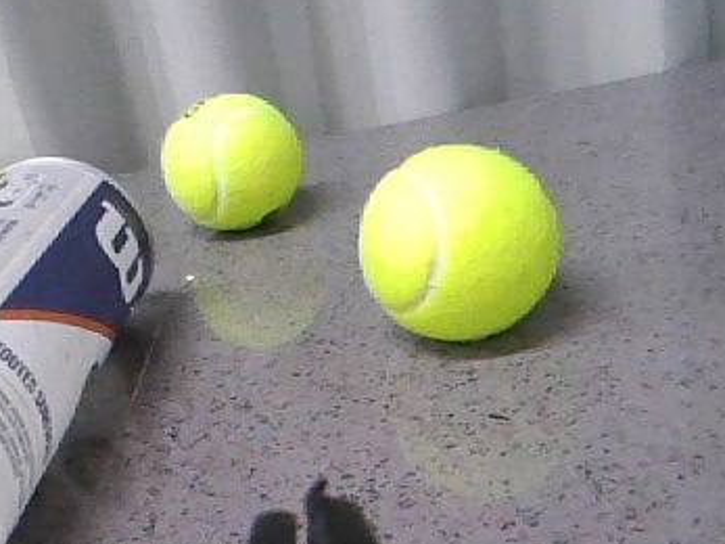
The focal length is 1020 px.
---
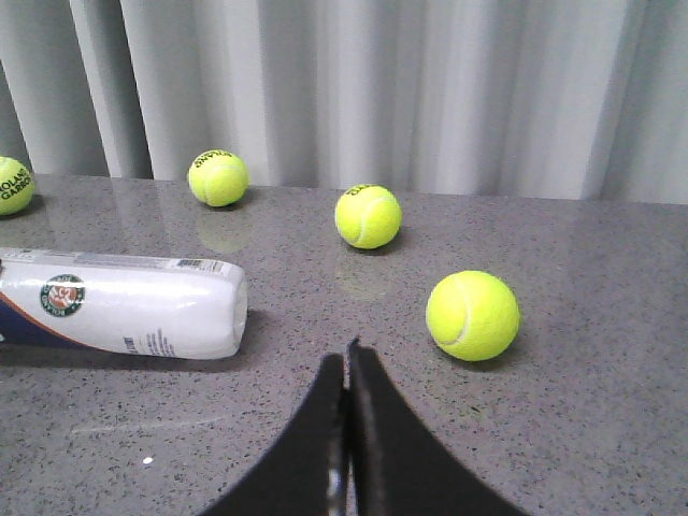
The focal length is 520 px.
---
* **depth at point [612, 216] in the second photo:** 61.1 cm
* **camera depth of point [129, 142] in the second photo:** 71.1 cm
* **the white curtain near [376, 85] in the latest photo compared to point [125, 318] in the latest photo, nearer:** Point [125, 318] in the latest photo
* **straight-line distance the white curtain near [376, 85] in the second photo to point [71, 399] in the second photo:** 45.5 cm
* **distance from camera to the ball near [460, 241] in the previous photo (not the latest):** 31.8 cm
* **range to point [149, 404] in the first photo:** 34.5 cm
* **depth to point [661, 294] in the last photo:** 47.0 cm
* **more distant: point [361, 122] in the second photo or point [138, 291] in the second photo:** Point [361, 122] in the second photo
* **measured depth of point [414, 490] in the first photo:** 26.9 cm
